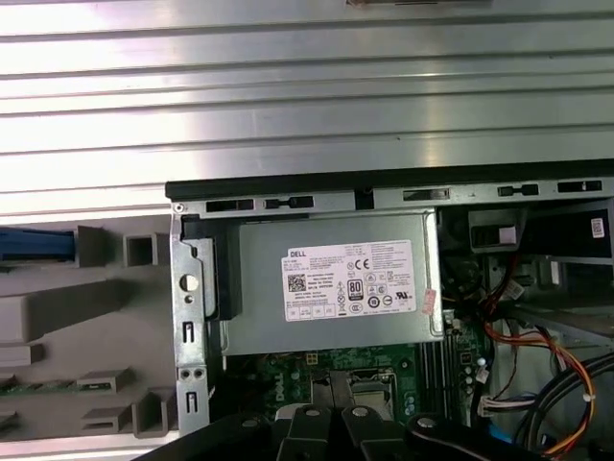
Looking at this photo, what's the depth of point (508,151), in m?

Around 0.389 meters.

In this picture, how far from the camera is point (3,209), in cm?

Depth: 37.6 centimeters.

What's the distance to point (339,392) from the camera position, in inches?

Somewhere near 5.3 inches.

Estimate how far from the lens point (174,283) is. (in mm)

Approximately 206 millimeters.

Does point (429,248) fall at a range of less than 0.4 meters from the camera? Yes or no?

Yes.

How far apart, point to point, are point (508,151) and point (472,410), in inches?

I'd say 10.1 inches.

